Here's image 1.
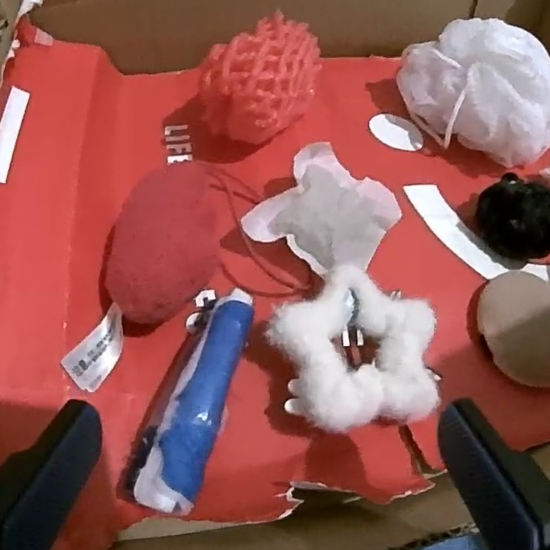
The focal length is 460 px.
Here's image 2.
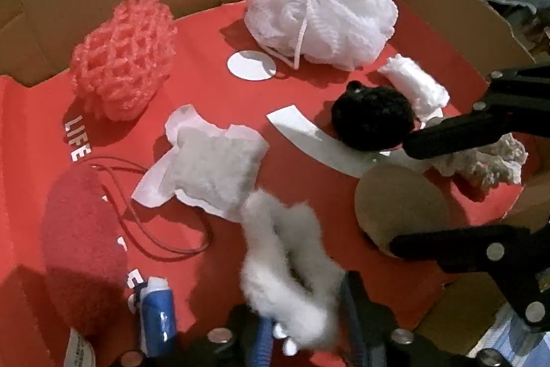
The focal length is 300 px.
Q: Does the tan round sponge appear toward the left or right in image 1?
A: right
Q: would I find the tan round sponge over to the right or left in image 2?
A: right
